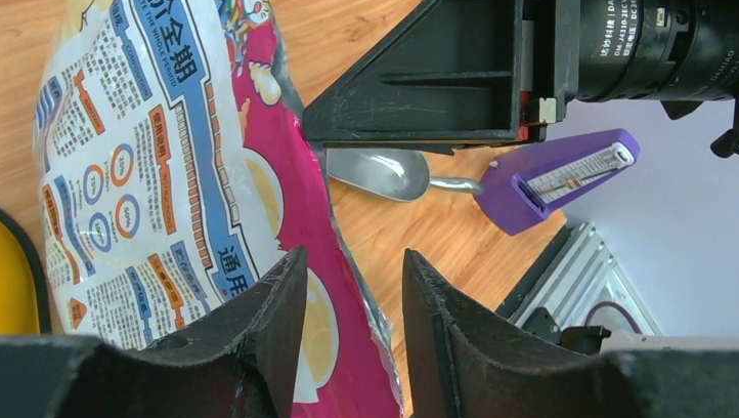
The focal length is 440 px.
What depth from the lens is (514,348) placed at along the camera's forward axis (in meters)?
0.072

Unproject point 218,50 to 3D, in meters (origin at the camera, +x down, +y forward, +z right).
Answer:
(-0.070, 0.192, -0.067)

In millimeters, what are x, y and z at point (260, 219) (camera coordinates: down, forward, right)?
(5, 187, -47)

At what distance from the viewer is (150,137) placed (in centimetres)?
22.5

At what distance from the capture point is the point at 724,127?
0.578 metres

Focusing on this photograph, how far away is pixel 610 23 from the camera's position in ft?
0.566

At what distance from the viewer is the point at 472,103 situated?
0.563 feet

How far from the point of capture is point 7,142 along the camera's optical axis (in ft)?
1.236

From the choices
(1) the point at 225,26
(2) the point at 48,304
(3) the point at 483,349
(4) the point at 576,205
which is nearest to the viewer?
(3) the point at 483,349

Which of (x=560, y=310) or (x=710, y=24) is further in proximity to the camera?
(x=560, y=310)

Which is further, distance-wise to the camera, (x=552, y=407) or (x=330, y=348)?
(x=330, y=348)

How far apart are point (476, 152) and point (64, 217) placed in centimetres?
54.9

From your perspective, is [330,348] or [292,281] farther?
[330,348]

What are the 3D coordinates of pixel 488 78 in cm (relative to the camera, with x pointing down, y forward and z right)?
(-4.8, 16.3, 4.4)

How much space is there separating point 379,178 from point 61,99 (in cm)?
36.1

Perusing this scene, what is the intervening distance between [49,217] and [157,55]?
0.498ft

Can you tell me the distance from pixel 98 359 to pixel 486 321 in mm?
71

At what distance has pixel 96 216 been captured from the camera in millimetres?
256

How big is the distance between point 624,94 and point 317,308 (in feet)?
0.525

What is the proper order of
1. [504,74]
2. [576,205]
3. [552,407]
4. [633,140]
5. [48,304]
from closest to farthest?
1. [552,407]
2. [504,74]
3. [48,304]
4. [633,140]
5. [576,205]

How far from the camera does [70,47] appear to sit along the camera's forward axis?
0.269 meters

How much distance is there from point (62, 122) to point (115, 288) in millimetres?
108

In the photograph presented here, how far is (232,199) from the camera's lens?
195 mm
